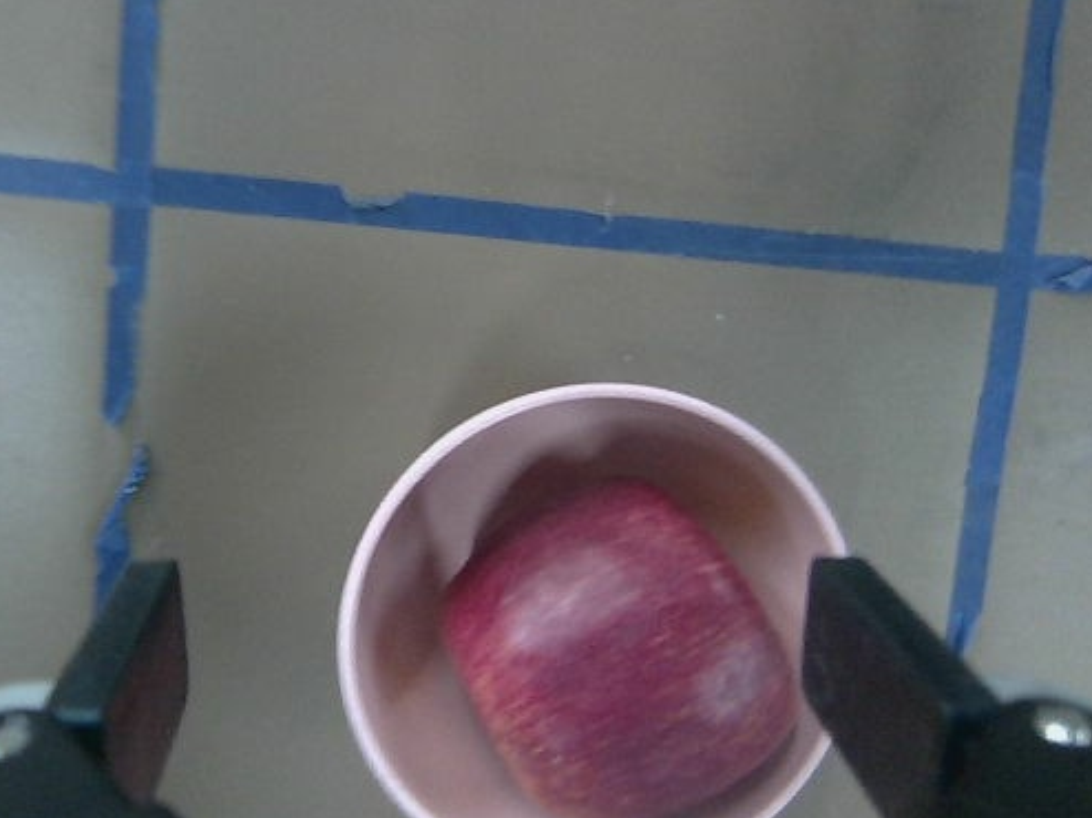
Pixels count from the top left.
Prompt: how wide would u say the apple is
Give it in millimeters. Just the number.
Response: 65

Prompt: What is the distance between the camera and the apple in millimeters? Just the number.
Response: 222

